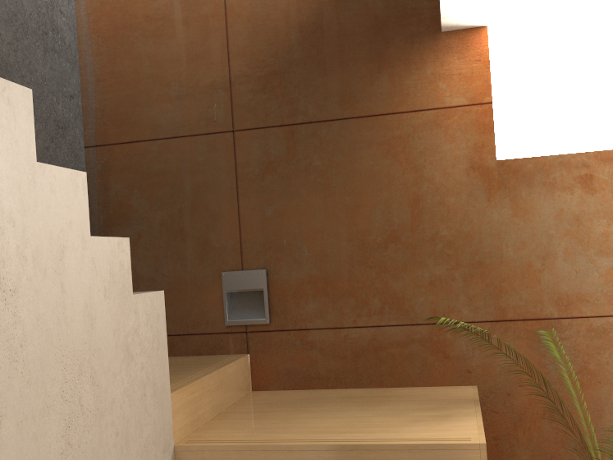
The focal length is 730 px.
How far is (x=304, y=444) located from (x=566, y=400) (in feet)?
4.55

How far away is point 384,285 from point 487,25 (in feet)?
4.09

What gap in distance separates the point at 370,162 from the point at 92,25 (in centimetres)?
158

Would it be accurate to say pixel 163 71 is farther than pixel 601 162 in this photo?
Yes

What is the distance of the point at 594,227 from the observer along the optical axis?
319cm

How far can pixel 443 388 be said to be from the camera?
324cm

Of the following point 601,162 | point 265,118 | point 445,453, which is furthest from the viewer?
point 265,118

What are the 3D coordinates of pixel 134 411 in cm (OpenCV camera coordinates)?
(-53, 56, 221)

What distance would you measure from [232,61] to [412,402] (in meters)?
1.80

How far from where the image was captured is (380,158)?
3381 mm

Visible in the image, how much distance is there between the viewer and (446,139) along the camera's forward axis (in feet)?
10.9

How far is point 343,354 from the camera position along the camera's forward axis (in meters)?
3.39

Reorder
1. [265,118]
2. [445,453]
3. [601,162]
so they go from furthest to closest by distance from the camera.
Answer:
1. [265,118]
2. [601,162]
3. [445,453]

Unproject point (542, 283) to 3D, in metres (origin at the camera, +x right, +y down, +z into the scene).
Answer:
(1.03, 0.24, 3.22)

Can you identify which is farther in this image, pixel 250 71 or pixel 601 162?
pixel 250 71

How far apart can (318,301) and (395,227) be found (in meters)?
0.50

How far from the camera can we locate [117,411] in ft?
6.91

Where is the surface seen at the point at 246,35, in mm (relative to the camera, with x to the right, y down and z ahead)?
(-289, -931, 3526)

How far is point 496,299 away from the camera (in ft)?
10.7

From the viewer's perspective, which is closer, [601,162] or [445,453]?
[445,453]

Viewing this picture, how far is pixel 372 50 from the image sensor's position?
340cm

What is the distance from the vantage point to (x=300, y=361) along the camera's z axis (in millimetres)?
3429

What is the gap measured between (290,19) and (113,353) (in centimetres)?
199
